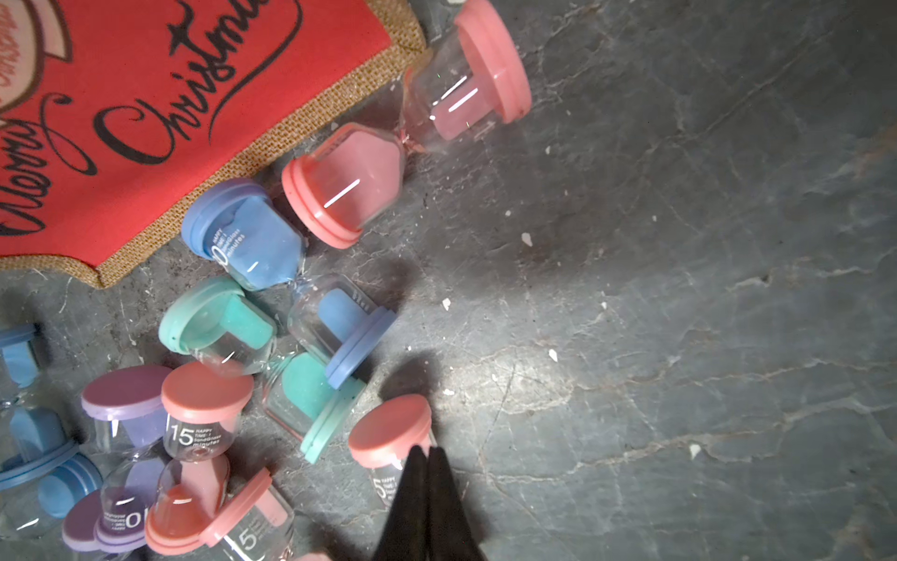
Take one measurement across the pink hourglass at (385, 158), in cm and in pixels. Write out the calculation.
Physical size ≈ 9.9 cm
Edges: (309, 228), (513, 42)
Size in pixels = √((513 - 309)² + (228 - 42)²) = 276 px
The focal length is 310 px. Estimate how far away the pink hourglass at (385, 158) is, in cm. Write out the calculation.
Distance from the camera = focal length · physical size / size in pixels = 310 · 9.9 / 276 = 11.1 cm
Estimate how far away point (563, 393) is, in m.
0.164
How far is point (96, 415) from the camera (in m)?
0.177
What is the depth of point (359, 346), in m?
0.144
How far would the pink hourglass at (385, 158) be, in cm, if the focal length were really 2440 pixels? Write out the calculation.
Distance from the camera = focal length · physical size / size in pixels = 2440 · 9.9 / 276 = 87.5 cm
